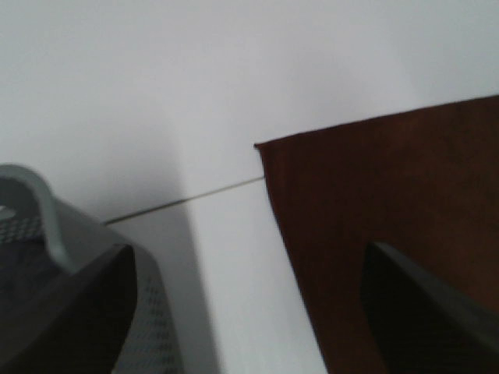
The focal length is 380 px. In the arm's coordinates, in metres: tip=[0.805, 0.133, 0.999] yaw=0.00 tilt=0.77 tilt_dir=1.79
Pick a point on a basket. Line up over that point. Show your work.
Basket: at (47, 226)
Spot straight below the gripper: (297, 308)
Offset right in the image: about -0.134 m
Offset up in the image: about 0.038 m
Image right, in the arm's axes = (cos(yaw), sin(yaw)) = (cos(0.00), sin(0.00)) = (1.000, 0.000)
Image up, in the arm's axes = (-sin(yaw), cos(yaw)) = (0.000, 1.000)
Move = offset right * image right + offset up * image up = -0.134 * (1.000, 0.000) + 0.038 * (0.000, 1.000) = (-0.134, 0.038) m
New position = tip + move = (0.805, 0.133) + (-0.134, 0.038) = (0.671, 0.171) m
Distance to move = sqrt((-0.134)^2 + 0.038^2) = 0.139 m
Lined up already (within 0.02 m)? 0.139 >= 0.02, so no
